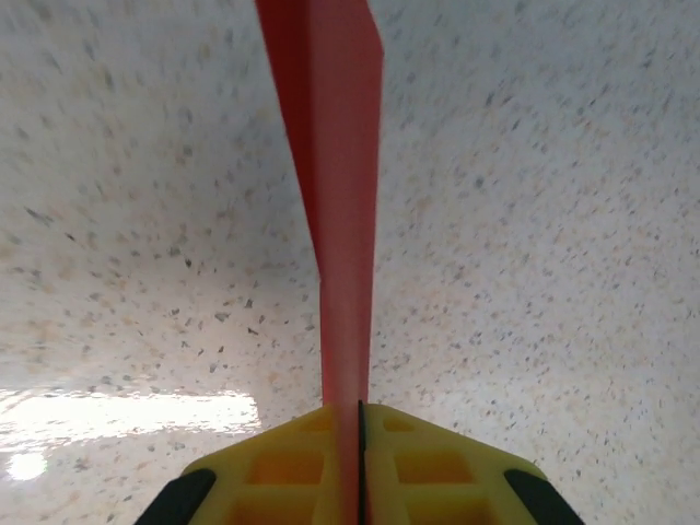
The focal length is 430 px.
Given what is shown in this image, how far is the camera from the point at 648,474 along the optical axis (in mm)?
252

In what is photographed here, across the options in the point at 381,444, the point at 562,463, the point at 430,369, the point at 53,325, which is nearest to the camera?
the point at 381,444

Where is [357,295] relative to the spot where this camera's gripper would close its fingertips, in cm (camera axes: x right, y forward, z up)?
(0.1, 7.0, 2.4)

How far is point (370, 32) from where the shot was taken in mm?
146

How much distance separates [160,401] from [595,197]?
7.87 inches

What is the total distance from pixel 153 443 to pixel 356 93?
0.139m

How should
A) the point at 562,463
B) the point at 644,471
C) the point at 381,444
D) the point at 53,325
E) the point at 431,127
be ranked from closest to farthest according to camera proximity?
the point at 381,444, the point at 53,325, the point at 431,127, the point at 562,463, the point at 644,471

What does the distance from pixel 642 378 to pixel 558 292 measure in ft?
0.290

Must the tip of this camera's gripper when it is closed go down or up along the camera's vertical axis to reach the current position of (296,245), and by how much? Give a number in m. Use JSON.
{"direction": "up", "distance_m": 0.042}

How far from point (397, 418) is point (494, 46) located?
0.147 metres

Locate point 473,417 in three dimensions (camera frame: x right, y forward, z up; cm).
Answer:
(5.5, 19.4, -6.8)

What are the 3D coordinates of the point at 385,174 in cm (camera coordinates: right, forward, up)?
(1.2, 15.6, 3.4)

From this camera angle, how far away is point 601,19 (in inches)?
7.01

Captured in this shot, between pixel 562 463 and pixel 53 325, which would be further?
pixel 562 463

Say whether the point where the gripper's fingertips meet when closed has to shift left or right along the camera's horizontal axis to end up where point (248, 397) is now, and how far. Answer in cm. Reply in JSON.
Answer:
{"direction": "left", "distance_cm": 3.8}

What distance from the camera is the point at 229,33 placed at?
0.129 m

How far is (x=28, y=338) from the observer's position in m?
0.125

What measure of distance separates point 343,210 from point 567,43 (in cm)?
11.8

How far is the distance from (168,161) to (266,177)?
0.030m

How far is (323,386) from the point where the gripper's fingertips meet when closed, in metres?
0.076

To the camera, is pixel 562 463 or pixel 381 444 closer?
pixel 381 444

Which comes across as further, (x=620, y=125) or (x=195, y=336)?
(x=620, y=125)

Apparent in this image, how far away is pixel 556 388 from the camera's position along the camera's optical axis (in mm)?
210

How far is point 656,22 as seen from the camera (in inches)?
7.45

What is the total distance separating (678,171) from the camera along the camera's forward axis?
21.3 cm

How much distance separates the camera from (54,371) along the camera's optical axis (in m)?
0.129

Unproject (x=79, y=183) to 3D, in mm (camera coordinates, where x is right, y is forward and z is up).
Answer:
(-79, 123, 24)
